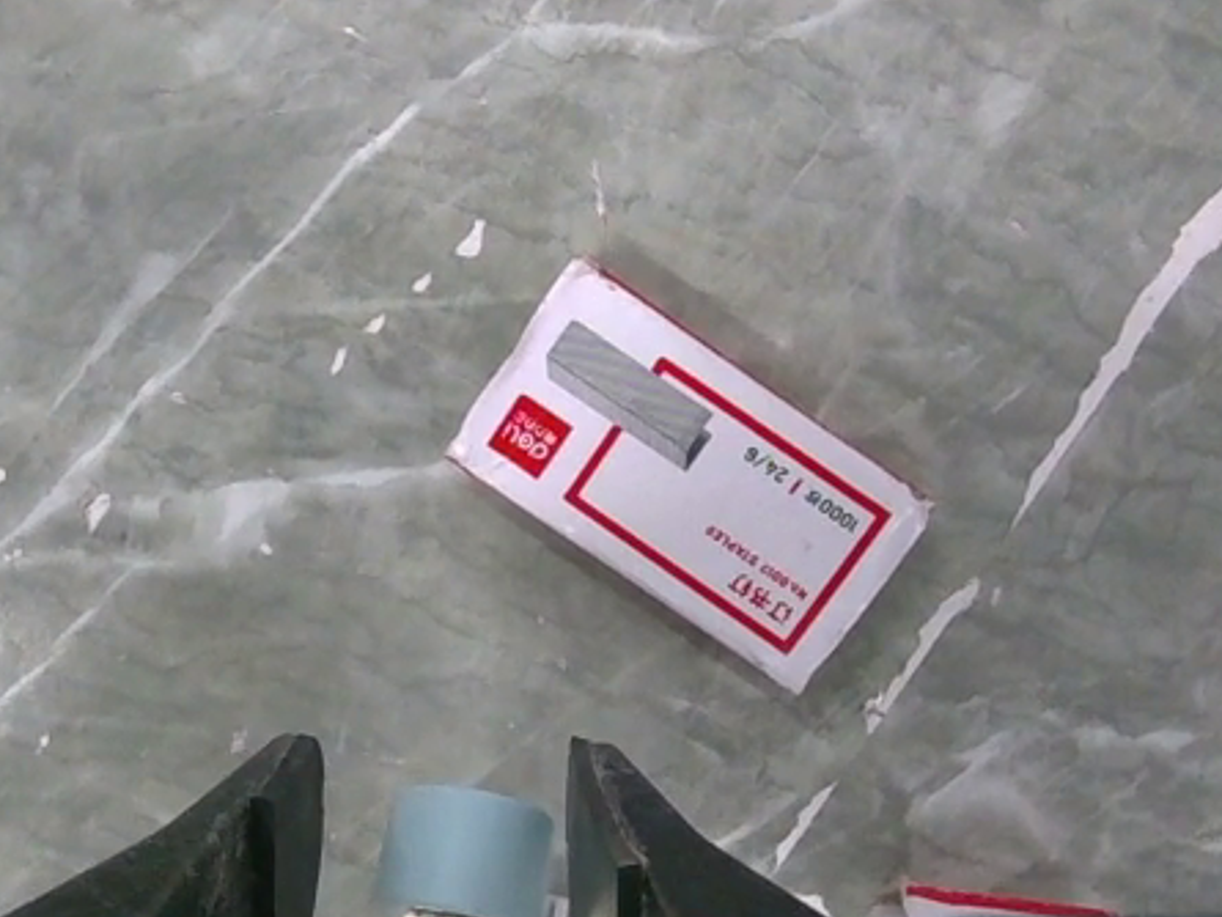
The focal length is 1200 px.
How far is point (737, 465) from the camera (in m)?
0.184
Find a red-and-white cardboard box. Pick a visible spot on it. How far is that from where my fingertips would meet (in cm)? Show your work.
Where the fingertips would meet: at (442, 767), depth ≈ 14.9 cm
Red-and-white cardboard box: at (632, 443), depth ≈ 18.7 cm
Ahead = object depth - fingertip depth = 18.7 - 14.9 = 3.8 cm
Right of the fingertips ≈ 2.8 cm
Down from the fingertips ≈ -4.6 cm
Distance = √(ahead² + right² + down²) = √(3.8² + 2.8² + (-4.6)²) = 6.6 cm
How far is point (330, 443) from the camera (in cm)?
20.9
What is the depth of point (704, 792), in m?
0.208
